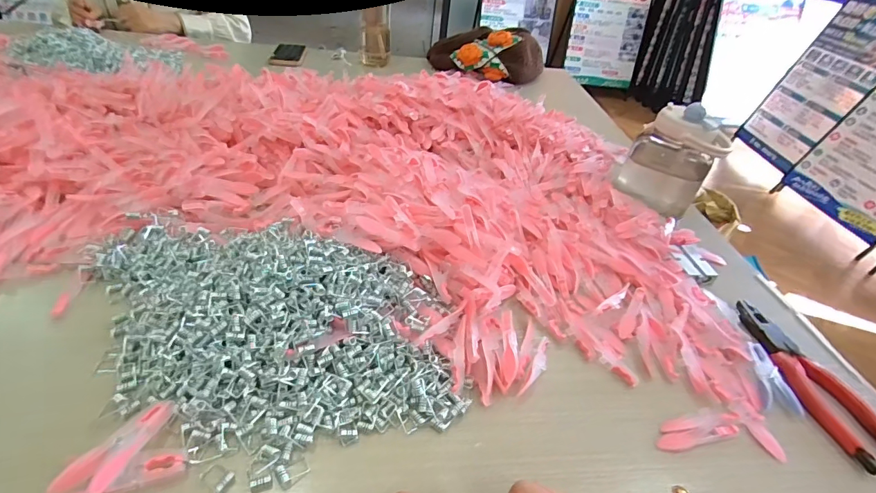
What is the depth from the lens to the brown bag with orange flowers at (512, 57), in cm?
103.7
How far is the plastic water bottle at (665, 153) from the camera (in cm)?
61.9
